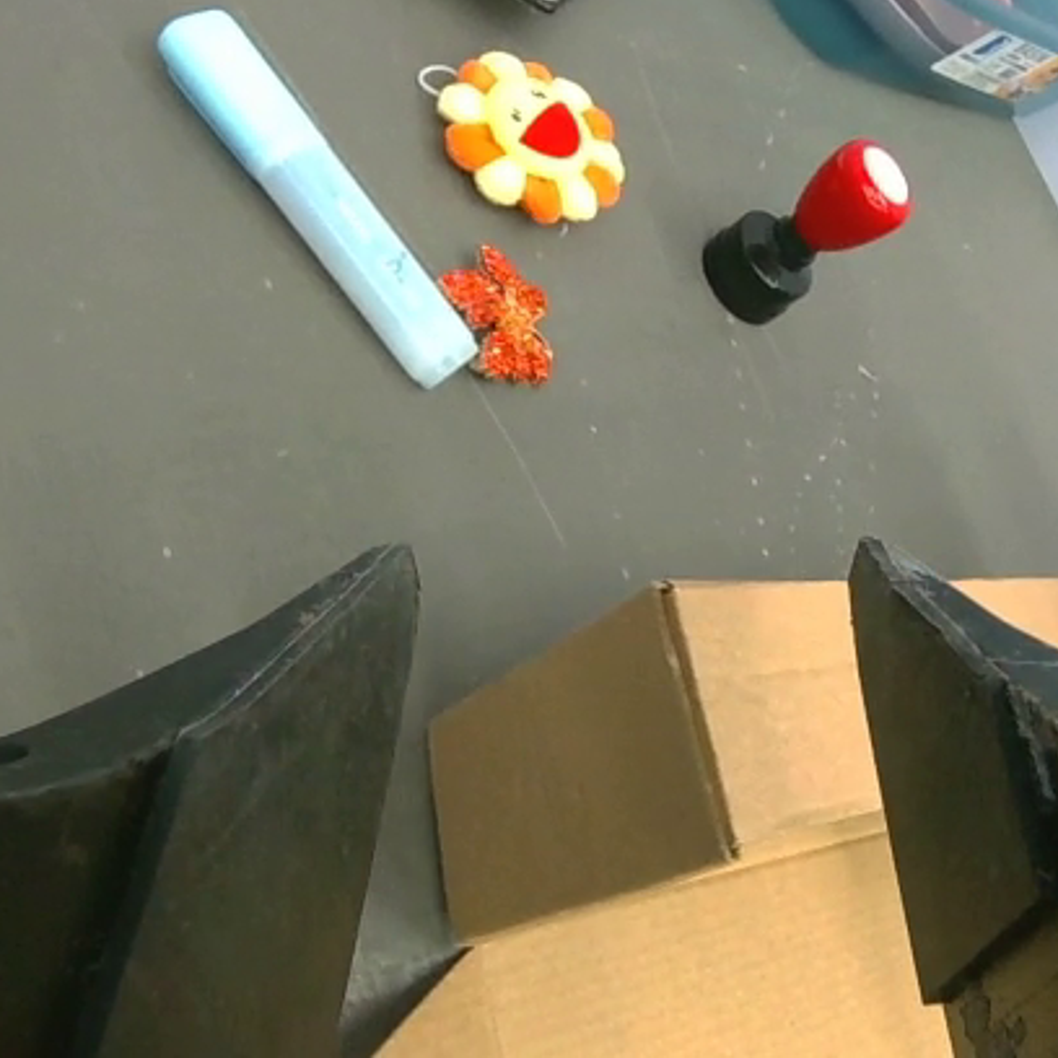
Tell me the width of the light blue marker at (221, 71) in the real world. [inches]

0.8 inches

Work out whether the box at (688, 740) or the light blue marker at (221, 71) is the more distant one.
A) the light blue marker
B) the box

A)

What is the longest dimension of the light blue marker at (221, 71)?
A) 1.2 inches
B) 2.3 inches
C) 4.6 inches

C)

